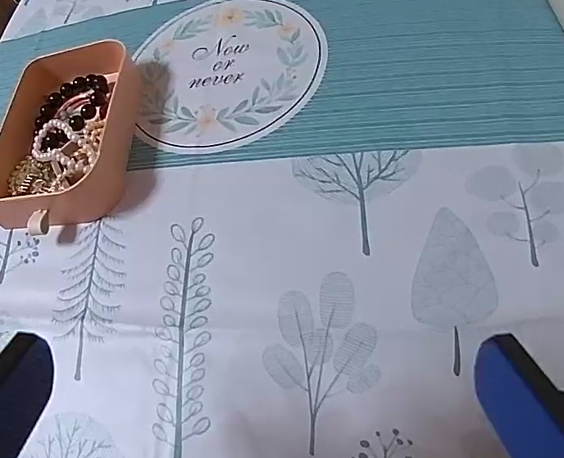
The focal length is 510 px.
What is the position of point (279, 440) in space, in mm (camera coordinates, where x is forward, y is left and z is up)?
(300, 1, -135)

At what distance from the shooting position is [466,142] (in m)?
0.37

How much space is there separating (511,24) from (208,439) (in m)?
0.43

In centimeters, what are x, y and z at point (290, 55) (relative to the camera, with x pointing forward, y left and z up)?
(44.0, -0.9, 15.8)

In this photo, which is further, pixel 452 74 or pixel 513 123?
pixel 452 74

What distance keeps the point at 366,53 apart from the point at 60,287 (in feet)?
1.08

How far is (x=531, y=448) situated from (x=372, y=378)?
0.745 feet

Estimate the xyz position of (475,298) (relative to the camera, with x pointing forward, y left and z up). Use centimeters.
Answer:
(31.4, -12.8, -4.8)

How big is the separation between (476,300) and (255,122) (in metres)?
0.23

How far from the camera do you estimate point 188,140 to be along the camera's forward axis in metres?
0.42

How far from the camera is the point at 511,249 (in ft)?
1.06

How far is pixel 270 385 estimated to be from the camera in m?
0.32

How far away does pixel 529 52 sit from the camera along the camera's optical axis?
39.1cm

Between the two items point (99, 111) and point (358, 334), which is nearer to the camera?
point (358, 334)

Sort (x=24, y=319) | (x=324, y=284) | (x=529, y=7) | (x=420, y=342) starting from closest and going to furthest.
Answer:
(x=420, y=342) < (x=324, y=284) < (x=24, y=319) < (x=529, y=7)

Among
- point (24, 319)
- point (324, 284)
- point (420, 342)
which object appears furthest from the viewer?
point (24, 319)

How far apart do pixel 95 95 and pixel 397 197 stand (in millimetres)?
290

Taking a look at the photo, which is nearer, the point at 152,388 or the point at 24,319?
the point at 152,388

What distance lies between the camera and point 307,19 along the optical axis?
0.46 meters

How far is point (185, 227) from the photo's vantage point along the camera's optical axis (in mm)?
381

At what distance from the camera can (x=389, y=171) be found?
368 mm

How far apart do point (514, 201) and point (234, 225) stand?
0.681 ft

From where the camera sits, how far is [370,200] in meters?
0.36
